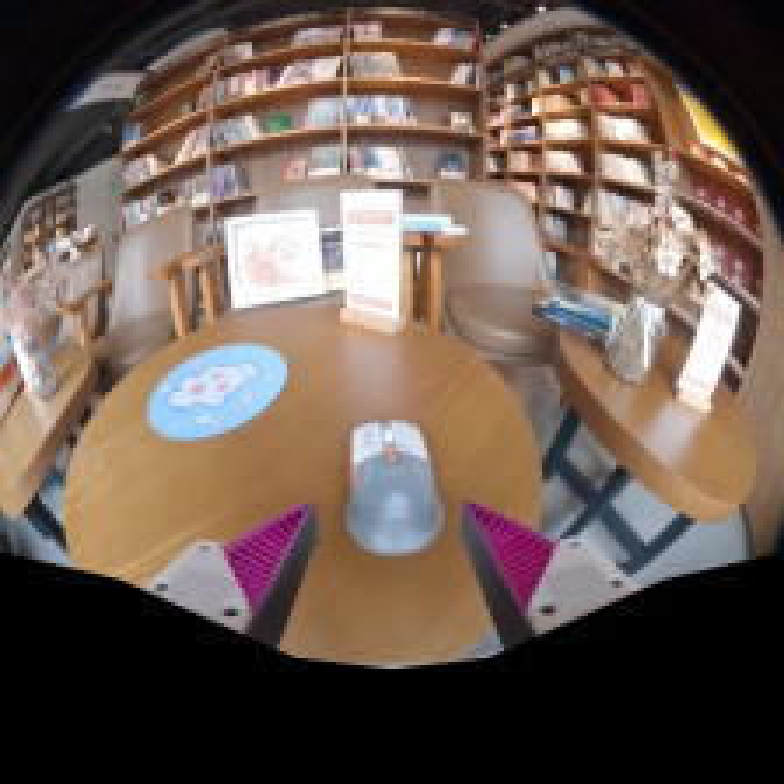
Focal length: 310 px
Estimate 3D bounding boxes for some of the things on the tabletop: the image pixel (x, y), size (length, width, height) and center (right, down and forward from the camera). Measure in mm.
1. gray computer mouse: [393, 509]; [117, 68, 43]; [-4, 67, 228] mm

